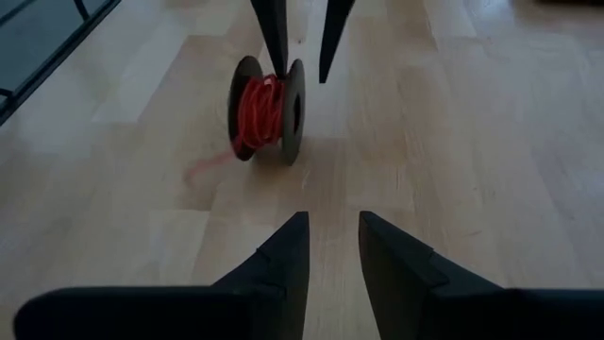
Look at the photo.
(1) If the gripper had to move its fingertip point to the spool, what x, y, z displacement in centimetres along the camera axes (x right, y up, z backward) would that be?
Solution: (-4.6, 8.2, -8.3)
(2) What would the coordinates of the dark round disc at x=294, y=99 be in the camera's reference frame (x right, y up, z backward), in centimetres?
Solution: (-0.7, 4.7, -19.9)
